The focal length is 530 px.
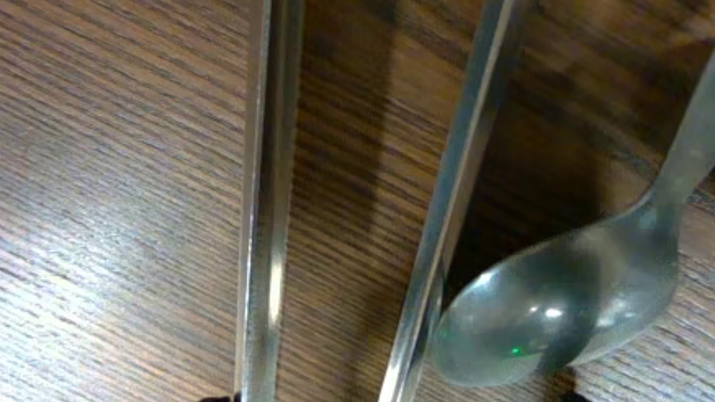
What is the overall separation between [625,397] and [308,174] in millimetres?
68

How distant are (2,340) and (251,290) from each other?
0.191 ft

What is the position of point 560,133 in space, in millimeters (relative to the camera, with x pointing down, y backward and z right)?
(-10, -79, 31)

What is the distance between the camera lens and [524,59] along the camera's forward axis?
7.8 centimetres

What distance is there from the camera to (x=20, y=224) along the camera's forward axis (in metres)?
0.104

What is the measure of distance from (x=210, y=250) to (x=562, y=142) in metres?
0.063

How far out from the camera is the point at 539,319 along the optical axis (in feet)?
0.247

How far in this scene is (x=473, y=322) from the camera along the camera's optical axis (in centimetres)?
7.8

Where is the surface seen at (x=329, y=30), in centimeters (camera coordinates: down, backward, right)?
(-2.6, -8.3, -0.4)

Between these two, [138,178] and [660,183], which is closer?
[660,183]

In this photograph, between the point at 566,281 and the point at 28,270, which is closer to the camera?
the point at 566,281

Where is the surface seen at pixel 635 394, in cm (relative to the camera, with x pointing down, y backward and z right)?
(3.4, -8.8, 4.9)

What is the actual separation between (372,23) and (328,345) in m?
0.056

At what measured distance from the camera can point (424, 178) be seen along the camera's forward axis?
8.5 centimetres

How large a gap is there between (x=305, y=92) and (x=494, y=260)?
41mm

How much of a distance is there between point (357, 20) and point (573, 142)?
37 millimetres

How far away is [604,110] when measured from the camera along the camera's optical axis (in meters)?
0.077

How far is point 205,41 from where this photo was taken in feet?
0.287

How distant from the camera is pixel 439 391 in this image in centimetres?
9.5

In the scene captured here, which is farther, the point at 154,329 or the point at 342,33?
the point at 154,329

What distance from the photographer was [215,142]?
0.300 ft
